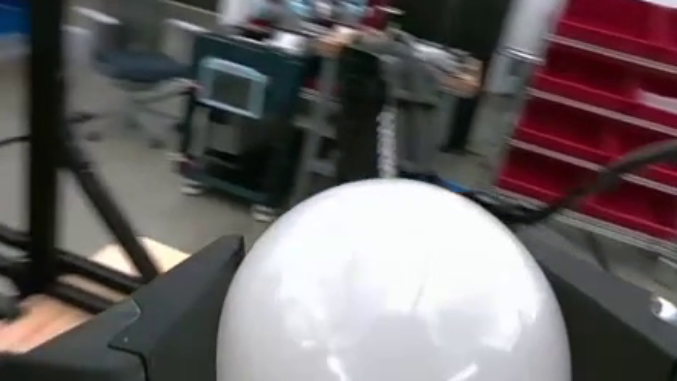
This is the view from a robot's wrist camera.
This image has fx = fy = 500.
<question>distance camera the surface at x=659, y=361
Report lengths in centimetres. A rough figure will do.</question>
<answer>about 8 centimeters</answer>
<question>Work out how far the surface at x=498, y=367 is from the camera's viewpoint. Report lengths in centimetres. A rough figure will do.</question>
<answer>about 9 centimeters</answer>
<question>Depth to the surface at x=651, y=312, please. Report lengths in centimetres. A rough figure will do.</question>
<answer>about 8 centimeters</answer>
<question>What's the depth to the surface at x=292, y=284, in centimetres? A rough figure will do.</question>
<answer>about 10 centimeters</answer>
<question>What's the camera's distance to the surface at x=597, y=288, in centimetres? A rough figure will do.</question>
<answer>about 10 centimeters</answer>
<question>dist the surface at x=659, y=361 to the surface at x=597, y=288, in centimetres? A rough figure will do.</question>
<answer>about 2 centimeters</answer>
